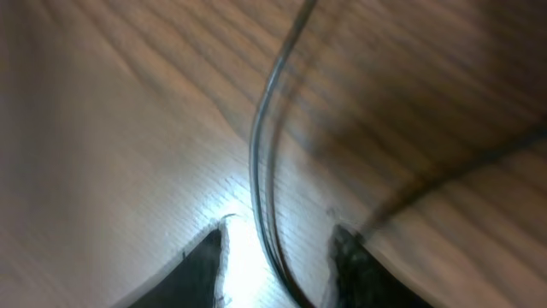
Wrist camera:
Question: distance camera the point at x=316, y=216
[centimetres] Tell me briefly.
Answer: That's 14.9 centimetres.

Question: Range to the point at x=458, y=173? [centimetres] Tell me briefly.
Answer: It's about 13.0 centimetres away.

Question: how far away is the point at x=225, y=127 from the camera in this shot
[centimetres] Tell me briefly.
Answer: Close to 15.8 centimetres.

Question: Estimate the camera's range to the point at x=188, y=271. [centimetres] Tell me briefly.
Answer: Estimated at 6.6 centimetres.

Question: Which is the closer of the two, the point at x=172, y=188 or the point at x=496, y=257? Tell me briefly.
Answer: The closer one is the point at x=496, y=257.

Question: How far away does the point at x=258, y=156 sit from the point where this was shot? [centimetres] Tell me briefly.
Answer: Around 15.4 centimetres.

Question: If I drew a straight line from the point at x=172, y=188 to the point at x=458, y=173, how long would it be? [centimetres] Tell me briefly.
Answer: About 15.5 centimetres, straight-line.

